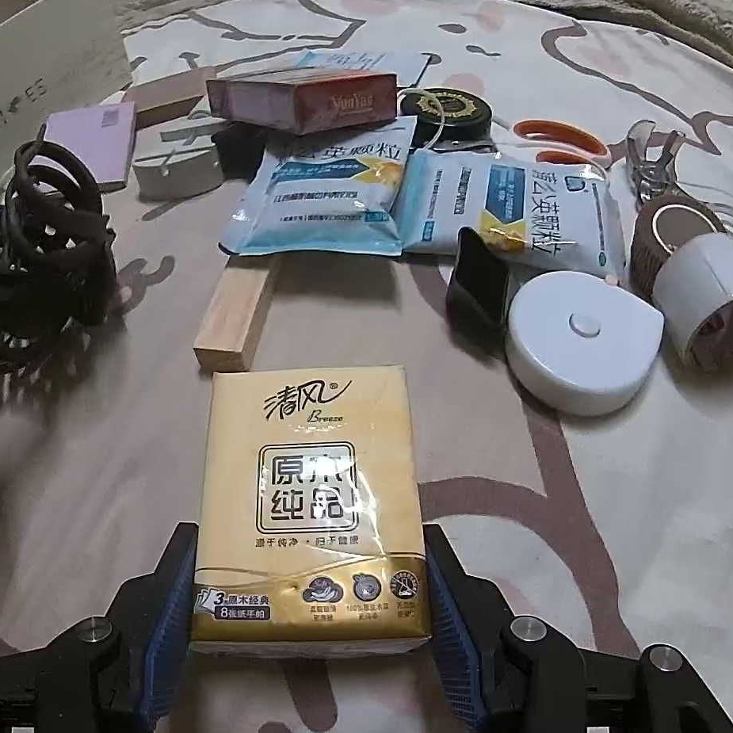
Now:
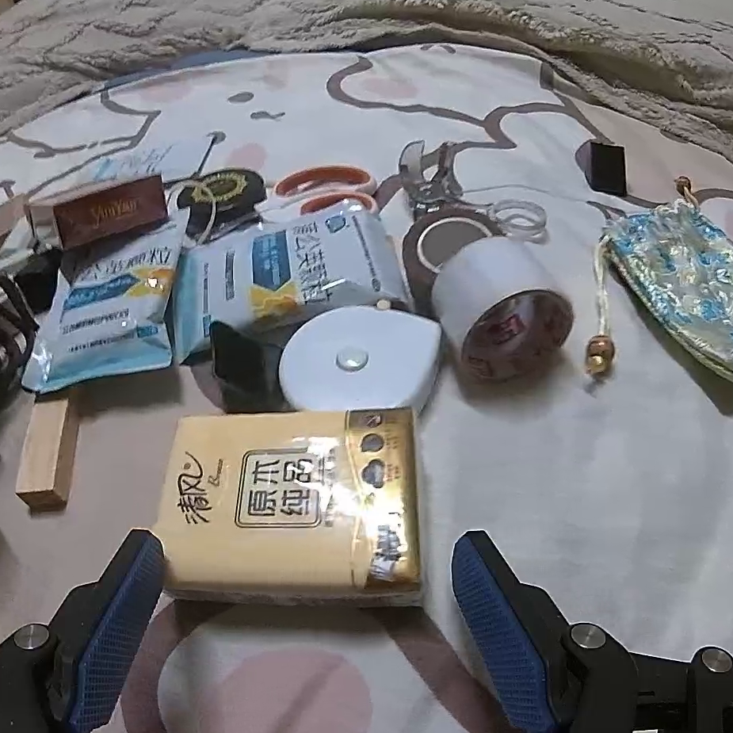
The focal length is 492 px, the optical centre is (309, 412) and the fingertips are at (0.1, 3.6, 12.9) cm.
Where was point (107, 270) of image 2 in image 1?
[326, 153]
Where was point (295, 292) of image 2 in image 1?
[524, 233]
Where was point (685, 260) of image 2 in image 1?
out of view
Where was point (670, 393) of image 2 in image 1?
out of view
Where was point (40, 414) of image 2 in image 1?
[232, 277]
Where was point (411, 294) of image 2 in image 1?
[630, 272]
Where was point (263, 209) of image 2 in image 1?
[498, 141]
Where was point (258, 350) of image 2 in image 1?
[505, 273]
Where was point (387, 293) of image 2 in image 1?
[612, 269]
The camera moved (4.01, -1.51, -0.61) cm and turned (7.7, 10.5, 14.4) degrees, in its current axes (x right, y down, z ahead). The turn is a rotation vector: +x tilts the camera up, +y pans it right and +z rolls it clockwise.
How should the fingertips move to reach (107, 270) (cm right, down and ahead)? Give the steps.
In image 1: (326, 153)
Lens distortion: too large to triangulate
Depth by eye ≈ 20.1 cm
Right of the camera ≈ -9.1 cm
Down from the camera ≈ -6.4 cm
Offset = (right, down, depth) - fingertips = (-9.1, -6.4, 20.1) - (0.1, 3.6, 12.9) = (-9.2, -10.0, 7.2) cm
Is that point where the fingertips would close? no
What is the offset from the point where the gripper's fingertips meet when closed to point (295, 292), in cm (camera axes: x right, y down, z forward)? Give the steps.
In image 1: (524, 233)
Lens distortion: too large to triangulate
Depth by eye ≈ 18.3 cm
Right of the camera = (x - centre x) × depth / focal length = (295 - 309) × 18.3 / 492 = -0.5 cm
Down from the camera = (y - centre y) × depth / focal length = (292 - 412) × 18.3 / 492 = -4.5 cm
Offset = (right, down, depth) - fingertips = (-0.5, -4.5, 18.3) - (0.1, 3.6, 12.9) = (-0.6, -8.1, 5.4) cm
Is that point where the fingertips would close? no
